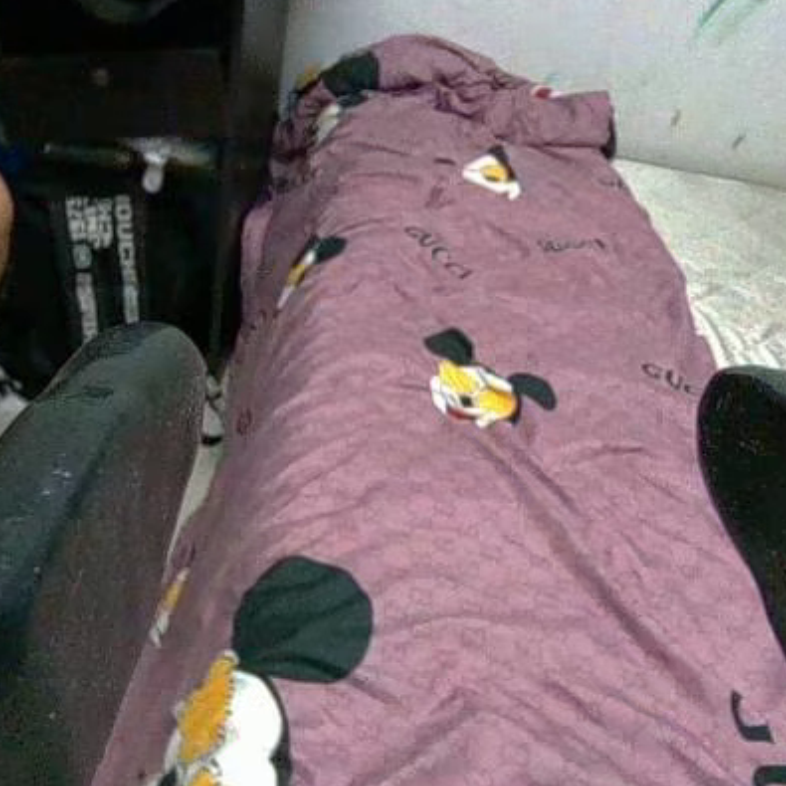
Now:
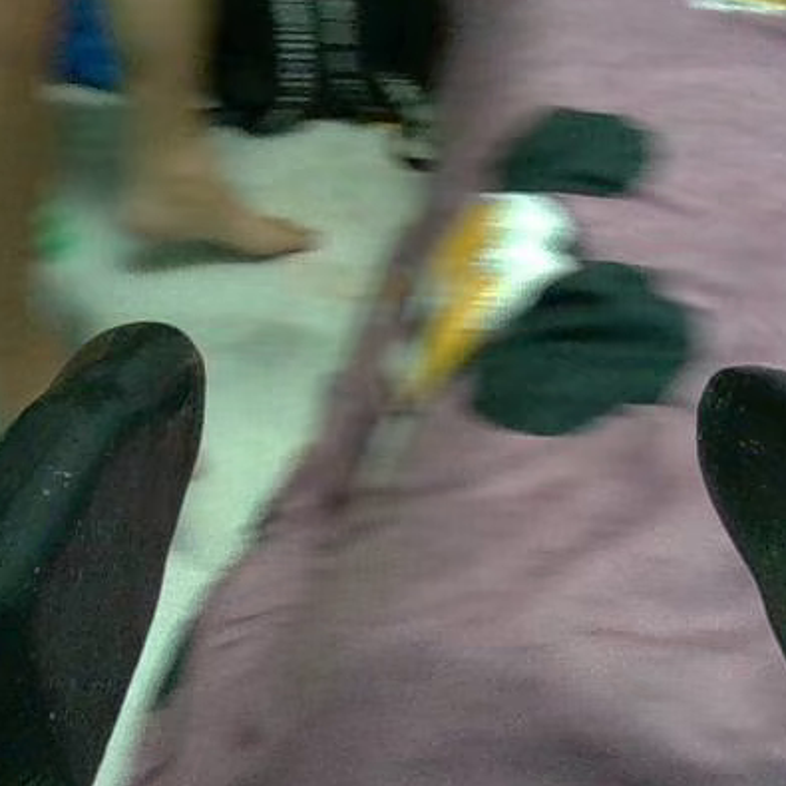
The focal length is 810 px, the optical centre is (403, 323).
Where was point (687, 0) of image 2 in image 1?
[415, 399]
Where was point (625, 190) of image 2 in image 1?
[342, 675]
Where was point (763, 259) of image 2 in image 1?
[442, 765]
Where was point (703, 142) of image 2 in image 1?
[411, 602]
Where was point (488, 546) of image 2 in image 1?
out of view
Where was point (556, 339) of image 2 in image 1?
out of view
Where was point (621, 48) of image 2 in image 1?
[356, 474]
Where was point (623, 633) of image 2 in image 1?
out of view
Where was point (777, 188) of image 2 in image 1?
[465, 661]
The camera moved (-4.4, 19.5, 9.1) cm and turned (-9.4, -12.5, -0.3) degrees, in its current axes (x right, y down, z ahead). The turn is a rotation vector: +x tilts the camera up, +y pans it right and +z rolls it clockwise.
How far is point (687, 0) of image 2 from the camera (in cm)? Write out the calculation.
In image 1: (415, 399)
Lens distortion: small
Without the rotation = (415, 399) rotated by (9.4, 12.5, 0.3) degrees = (595, 266)
Shift in y = 266 − 0 = 266 px
Pixels from centre = 266 − 323 = -57 px
Depth = (focal length × move down − pixels from centre × move ahead) ÷ shift = (810 × 19.5 − (-57) × 9.1) ÷ 266 = (15795 − (-518.7)) ÷ 266 = 16313.7 ÷ 266 = 61.3 cm
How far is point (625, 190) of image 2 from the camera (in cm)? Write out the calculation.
In image 1: (342, 675)
Lens distortion: small
Without the rotation = (342, 675) rotated by (9.4, 12.5, 0.3) degrees = (517, 528)
Shift in y = 528 − 190 = 338 px
Pixels from centre = 528 − 323 = 205 px
Depth = (focal length × move down − pixels from centre × move ahead) ÷ shift = (810 × 19.5 − 205 × 9.1) ÷ 338 = (15795 − 1865.5) ÷ 338 = 13929.5 ÷ 338 = 41.2 cm
